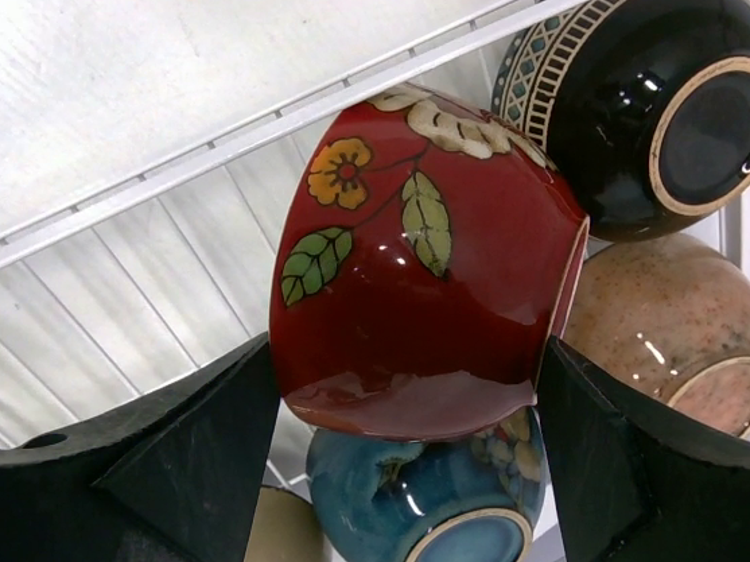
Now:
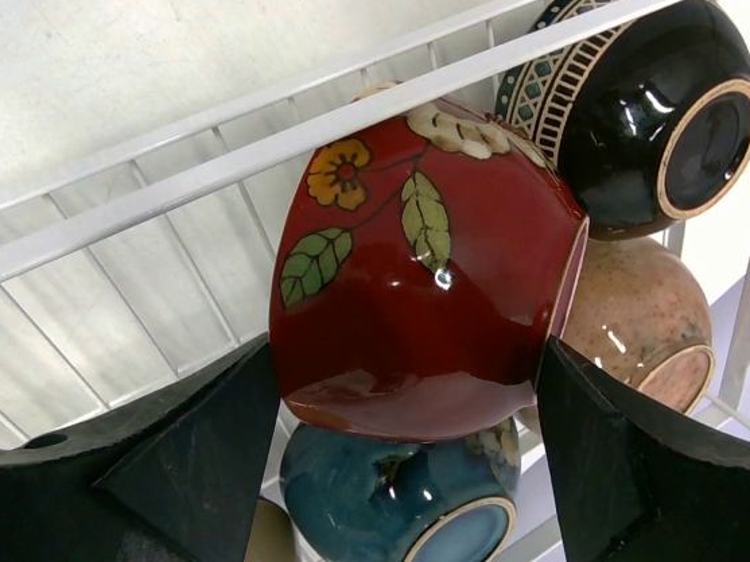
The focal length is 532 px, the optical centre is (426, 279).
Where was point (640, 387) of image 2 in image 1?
[671, 399]
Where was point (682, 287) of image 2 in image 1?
[724, 293]
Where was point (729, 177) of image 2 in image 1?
[748, 170]
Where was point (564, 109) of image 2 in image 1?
[548, 105]
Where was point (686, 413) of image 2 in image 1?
[742, 435]
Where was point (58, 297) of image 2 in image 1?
[114, 300]
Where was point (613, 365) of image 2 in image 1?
[640, 376]
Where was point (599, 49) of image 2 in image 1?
[580, 40]
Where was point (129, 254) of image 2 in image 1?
[171, 263]
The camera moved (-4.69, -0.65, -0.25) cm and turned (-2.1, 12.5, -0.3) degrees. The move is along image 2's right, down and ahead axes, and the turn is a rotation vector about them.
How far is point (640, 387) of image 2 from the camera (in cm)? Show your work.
Same point in image 1: (671, 399)
Lens distortion: small
Corrected for the turn = (671, 399) rotated by (2.1, -12.5, 0.3) degrees = (540, 372)
Shift in x = 540 − 640 = -100 px
Pixels from centre = 540 − 426 = 114 px
Depth = (focal length × move right − pixels from centre × move ahead) ÷ shift = (532 × (-4.69) − 114 × (-0.25)) ÷ (-100) = (-2495.08 − (-28.5)) ÷ (-100) = -2466.58 ÷ (-100) = 24.7 cm
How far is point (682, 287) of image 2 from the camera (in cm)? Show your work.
Same point in image 1: (724, 293)
Lens distortion: small
Corrected for the turn = (724, 293) rotated by (2.1, -12.5, 0.3) degrees = (586, 274)
Shift in x = 586 − 682 = -96 px
Pixels from centre = 586 − 426 = 160 px
Depth = (focal length × move right − pixels from centre × move ahead) ÷ shift = (532 × (-4.69) − 160 × (-0.25)) ÷ (-96) = (-2495.08 − (-40)) ÷ (-96) = -2455.08 ÷ (-96) = 25.6 cm
